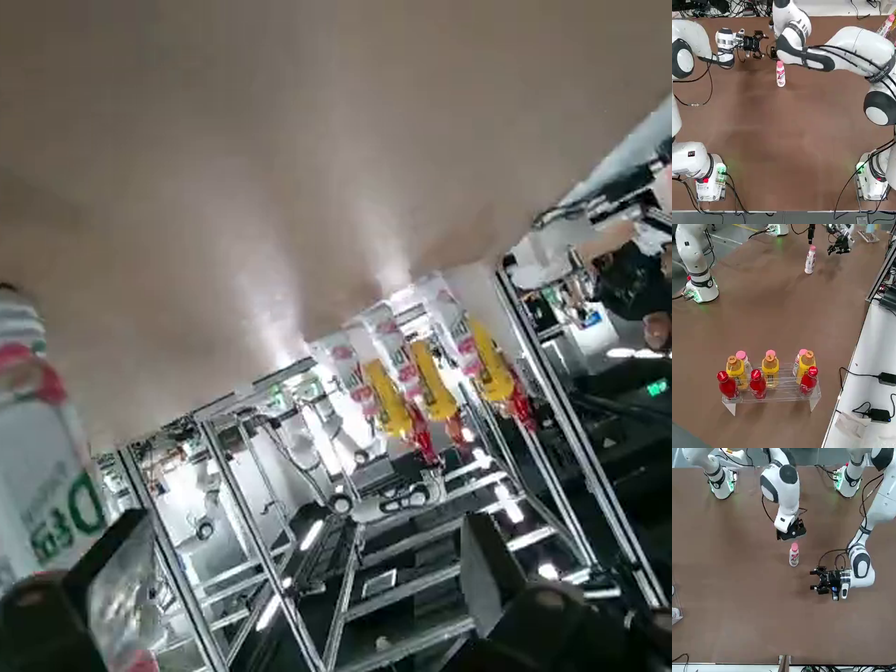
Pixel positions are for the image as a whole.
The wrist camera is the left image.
For the jaws to reach the drink bottle located at x=0, y=436, they need to travel 13.5 centimeters left, 0.3 centimeters up and 6.9 centimeters forward.
